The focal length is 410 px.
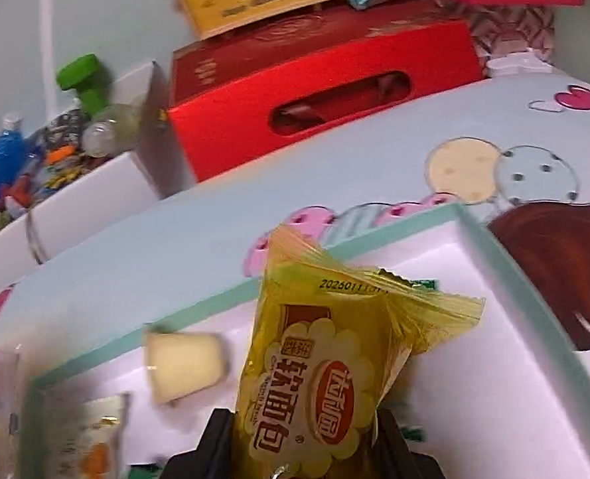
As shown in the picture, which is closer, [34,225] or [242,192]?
[242,192]

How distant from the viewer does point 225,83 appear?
1.258 feet

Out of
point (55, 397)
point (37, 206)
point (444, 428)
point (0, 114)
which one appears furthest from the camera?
point (0, 114)

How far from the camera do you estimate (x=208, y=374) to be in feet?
0.647

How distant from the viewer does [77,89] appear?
1.755 feet

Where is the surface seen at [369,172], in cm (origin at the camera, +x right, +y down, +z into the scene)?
(5.3, -4.9, 29.0)

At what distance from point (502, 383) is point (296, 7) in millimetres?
505

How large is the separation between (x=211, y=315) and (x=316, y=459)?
0.462ft

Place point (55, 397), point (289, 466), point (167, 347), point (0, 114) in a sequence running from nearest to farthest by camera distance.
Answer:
point (289, 466) < point (167, 347) < point (55, 397) < point (0, 114)

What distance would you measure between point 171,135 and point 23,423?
0.401 metres

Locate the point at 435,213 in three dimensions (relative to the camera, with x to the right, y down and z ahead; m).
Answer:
(0.075, -0.016, 0.213)

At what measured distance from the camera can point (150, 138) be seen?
16.63 inches

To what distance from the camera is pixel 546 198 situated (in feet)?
0.706

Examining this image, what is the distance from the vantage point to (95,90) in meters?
0.551

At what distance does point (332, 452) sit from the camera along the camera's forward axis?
9.4 centimetres

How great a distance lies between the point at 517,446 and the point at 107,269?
0.316 metres

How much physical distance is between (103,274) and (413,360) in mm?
253

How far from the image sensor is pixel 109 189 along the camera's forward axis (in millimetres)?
371

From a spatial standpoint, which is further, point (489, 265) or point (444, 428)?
point (489, 265)

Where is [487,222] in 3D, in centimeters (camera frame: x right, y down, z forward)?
(11.3, -1.3, 22.2)

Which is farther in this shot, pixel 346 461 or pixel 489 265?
pixel 489 265

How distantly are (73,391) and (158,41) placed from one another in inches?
21.09

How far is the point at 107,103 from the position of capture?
0.588 meters
